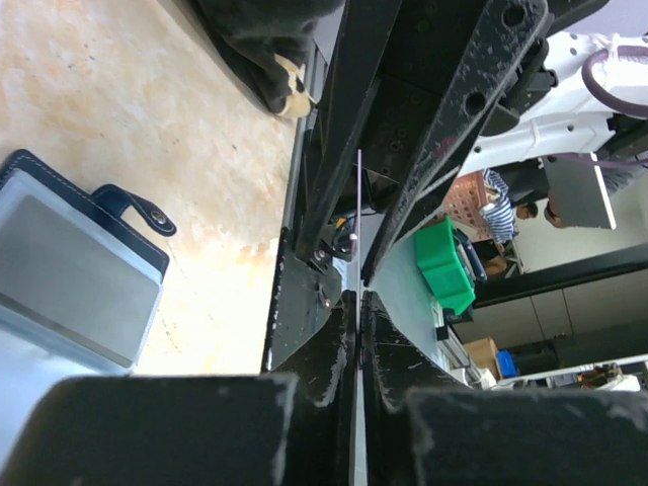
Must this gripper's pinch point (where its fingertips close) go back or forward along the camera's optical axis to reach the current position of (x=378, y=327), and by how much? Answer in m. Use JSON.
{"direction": "back", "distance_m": 0.043}

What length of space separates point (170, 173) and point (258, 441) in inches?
12.67

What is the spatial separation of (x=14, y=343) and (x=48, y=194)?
0.07 meters

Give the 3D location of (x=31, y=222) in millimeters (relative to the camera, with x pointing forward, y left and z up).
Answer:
(216, 137, 10)

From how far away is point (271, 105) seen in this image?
47.9 cm

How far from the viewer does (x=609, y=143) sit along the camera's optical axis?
437 millimetres

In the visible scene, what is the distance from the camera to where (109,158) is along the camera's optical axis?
28.2 cm

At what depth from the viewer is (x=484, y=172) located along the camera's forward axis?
0.92m

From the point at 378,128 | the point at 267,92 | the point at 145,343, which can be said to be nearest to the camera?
the point at 378,128

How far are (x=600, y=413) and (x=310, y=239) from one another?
0.459 ft

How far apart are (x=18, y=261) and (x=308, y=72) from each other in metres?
0.52

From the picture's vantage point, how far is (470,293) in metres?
0.90

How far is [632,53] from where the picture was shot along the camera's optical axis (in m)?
0.34

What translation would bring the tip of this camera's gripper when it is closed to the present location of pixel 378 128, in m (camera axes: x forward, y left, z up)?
(0.045, -0.012, 0.071)

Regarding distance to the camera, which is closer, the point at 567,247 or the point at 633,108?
the point at 633,108

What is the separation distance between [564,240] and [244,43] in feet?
16.53

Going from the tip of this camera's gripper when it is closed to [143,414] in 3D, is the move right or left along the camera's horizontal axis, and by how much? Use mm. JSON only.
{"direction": "left", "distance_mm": 25}

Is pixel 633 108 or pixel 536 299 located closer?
pixel 633 108

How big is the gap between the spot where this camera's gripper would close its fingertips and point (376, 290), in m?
0.50

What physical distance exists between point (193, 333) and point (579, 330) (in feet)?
17.18

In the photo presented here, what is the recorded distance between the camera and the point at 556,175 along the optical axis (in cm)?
109.4

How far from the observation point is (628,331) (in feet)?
14.05

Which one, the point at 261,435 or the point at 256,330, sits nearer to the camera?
the point at 261,435

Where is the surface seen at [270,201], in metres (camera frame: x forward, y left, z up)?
(0.445, 0.052, 0.041)

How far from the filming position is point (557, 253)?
460.4 cm

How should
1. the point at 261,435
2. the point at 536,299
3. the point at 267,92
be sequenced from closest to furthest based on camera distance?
the point at 261,435 → the point at 267,92 → the point at 536,299

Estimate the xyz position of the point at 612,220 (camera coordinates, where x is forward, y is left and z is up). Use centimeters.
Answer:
(95.9, -67.0, 5.3)
